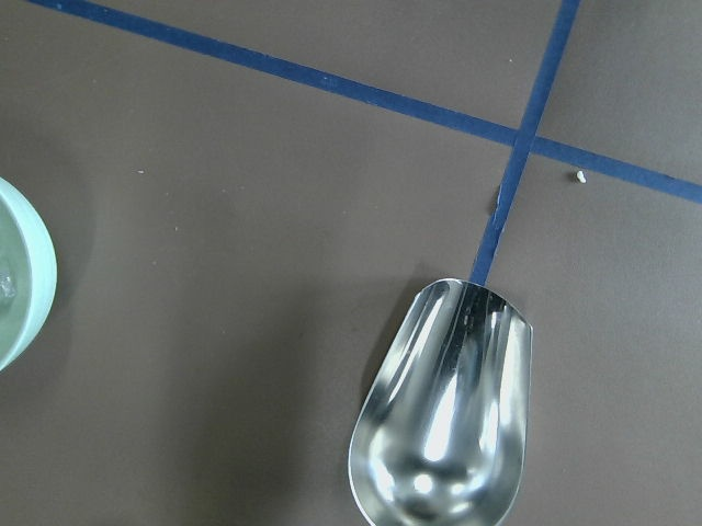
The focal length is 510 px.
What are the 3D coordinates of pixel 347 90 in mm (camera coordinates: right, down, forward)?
(-3, -102, 302)

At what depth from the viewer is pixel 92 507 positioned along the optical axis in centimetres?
32.9

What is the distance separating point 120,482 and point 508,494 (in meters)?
0.242

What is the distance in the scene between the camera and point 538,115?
30.0 cm

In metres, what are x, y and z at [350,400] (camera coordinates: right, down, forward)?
(-0.001, 0.088, 0.319)

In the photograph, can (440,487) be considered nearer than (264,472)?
Yes

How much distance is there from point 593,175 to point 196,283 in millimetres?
249

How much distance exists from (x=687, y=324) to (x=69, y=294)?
0.382 m

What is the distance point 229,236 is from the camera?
0.312 m

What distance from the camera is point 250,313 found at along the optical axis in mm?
316

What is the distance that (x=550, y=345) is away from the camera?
31.3 centimetres

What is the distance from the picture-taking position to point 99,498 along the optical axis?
328 mm

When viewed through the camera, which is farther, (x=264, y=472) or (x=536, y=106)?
(x=264, y=472)

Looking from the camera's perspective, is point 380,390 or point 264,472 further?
point 264,472

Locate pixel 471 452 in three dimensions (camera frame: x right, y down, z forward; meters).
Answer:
(0.069, 0.111, 0.295)

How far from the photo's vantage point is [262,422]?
321 millimetres

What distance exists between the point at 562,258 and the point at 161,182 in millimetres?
248

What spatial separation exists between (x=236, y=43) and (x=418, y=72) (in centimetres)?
11.0

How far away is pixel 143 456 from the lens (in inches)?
12.79

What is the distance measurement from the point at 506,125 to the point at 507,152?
16 mm

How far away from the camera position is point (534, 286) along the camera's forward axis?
12.18 inches
